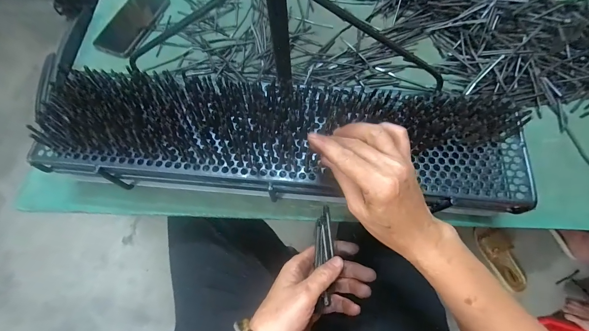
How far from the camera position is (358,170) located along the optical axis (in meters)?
0.226

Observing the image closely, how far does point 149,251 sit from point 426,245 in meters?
1.001

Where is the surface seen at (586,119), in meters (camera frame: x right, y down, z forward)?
(0.472, -0.075, 0.430)

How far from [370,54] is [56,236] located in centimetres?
119.8

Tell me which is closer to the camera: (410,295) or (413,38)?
(410,295)

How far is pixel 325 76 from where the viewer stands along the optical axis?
46.2cm

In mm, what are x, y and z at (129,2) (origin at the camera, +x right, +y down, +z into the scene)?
(-342, -340, 553)

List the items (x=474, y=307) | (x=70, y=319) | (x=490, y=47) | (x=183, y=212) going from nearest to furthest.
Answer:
(x=474, y=307) < (x=183, y=212) < (x=490, y=47) < (x=70, y=319)

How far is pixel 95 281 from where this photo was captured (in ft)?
3.071

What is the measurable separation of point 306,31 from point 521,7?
362 mm

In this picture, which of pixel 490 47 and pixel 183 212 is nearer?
pixel 183 212

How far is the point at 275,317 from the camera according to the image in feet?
0.814

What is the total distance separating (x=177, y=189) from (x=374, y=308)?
0.335 m

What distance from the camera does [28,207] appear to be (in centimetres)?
40.5

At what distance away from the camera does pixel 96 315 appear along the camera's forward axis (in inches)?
34.59

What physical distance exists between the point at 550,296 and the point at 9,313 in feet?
6.110

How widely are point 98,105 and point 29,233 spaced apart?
98.1 cm

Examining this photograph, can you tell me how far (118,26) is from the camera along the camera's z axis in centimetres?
53.3

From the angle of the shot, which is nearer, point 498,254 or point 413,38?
point 413,38

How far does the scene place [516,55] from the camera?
444mm

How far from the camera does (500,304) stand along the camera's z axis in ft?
0.728

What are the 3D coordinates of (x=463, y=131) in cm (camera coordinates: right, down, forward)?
(20.8, -4.2, 32.7)

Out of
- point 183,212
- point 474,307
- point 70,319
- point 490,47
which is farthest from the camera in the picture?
point 70,319
